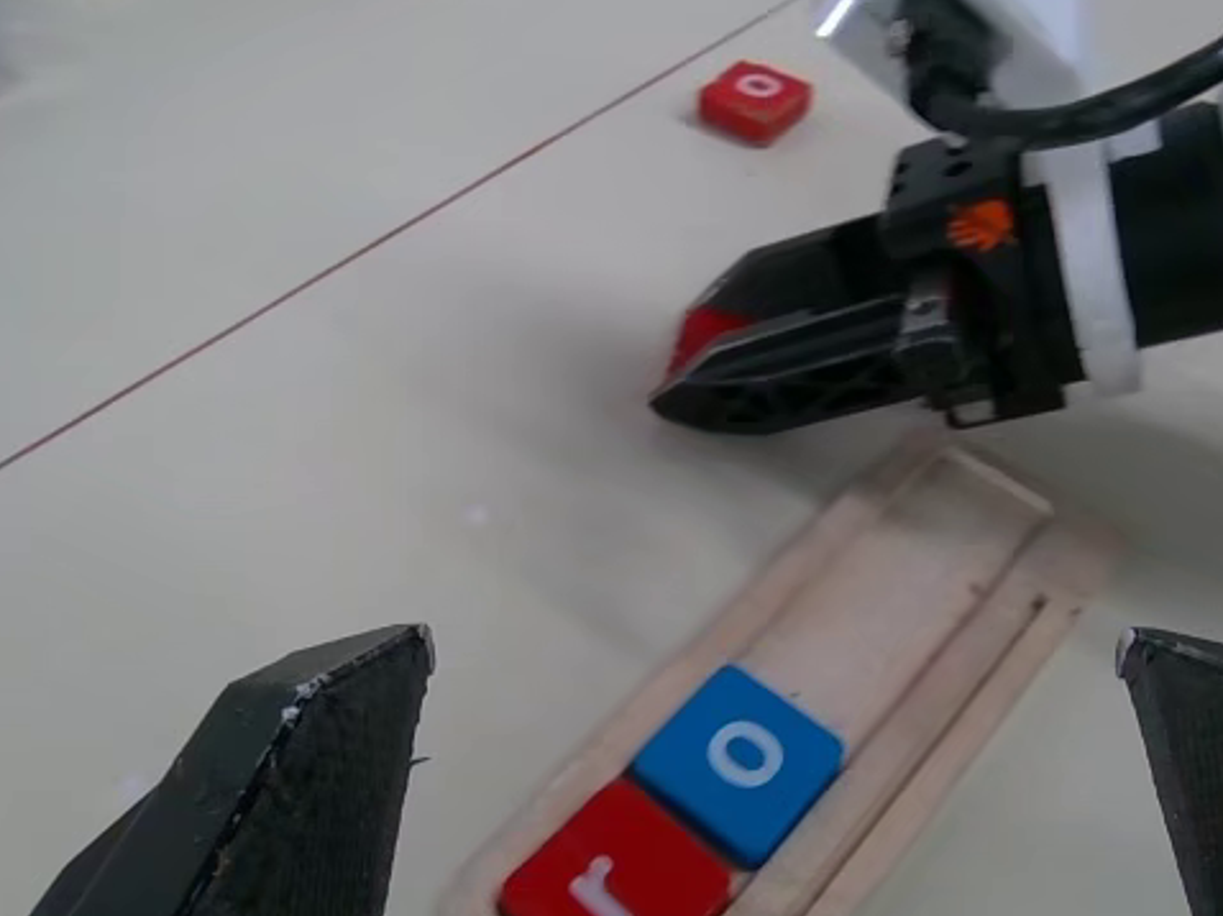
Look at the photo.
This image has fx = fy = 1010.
the blue block distance from lens = 19.5 cm.
object width the blue block = 3.2 cm.
